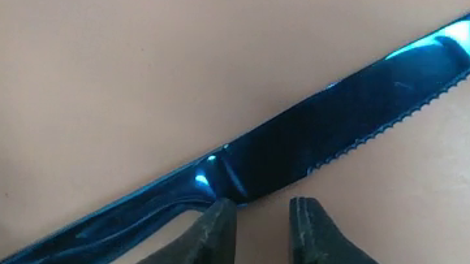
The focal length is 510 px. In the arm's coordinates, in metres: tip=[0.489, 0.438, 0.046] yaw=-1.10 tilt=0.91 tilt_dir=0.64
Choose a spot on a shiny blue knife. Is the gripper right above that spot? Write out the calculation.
Shiny blue knife: pixel (333, 121)
Going straight down, the gripper lands at: (265, 205)
Offset right in the image ≈ 0.020 m
Offset up in the image ≈ 0.024 m
Image right, in the arm's axes = (cos(yaw), sin(yaw)) = (cos(-1.10), sin(-1.10)) = (0.454, -0.891)
Image up, in the arm's axes = (-sin(yaw), cos(yaw)) = (0.891, 0.454)
Move = offset right * image right + offset up * image up = 0.020 * (0.454, -0.891) + 0.024 * (0.891, 0.454) = (0.030, -0.007) m
New position = tip + move = (0.489, 0.438) + (0.030, -0.007) = (0.519, 0.431) m
Length of the move = sqrt(0.030^2 + (-0.007)^2) = 0.031 m
Lined up (within 0.02 m)? 0.031 >= 0.02, so no
